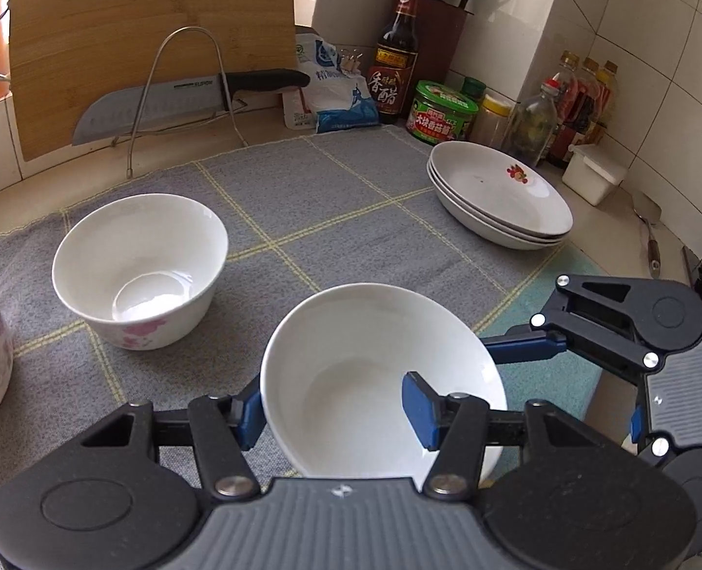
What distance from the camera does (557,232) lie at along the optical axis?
0.356 meters

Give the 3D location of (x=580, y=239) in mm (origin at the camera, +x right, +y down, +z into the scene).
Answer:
(328, -66, 442)

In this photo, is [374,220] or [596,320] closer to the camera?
[596,320]

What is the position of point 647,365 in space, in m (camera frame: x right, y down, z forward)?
(0.122, 0.032, 0.110)

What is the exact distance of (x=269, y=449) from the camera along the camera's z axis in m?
0.176

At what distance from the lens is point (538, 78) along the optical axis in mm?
501

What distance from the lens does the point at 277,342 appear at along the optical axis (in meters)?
0.138

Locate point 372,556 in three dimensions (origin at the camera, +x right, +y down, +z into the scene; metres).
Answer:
(0.003, 0.038, 0.040)

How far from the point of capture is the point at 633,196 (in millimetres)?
651

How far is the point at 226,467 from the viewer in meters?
0.063

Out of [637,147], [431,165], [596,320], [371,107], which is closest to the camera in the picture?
[596,320]

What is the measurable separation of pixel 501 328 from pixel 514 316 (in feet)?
0.080

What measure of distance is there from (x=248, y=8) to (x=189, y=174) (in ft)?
0.740

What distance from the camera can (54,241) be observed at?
0.758 ft

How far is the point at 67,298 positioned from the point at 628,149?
43.22 inches

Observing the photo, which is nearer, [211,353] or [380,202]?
[211,353]

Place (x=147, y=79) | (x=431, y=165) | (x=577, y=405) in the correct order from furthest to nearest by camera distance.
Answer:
(x=431, y=165) → (x=147, y=79) → (x=577, y=405)

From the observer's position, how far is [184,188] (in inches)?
12.41

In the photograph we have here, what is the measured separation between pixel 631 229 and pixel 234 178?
711 mm

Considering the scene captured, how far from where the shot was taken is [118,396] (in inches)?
6.70

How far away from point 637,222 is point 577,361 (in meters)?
0.583

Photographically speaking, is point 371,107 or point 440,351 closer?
point 440,351

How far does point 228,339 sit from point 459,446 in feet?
0.576
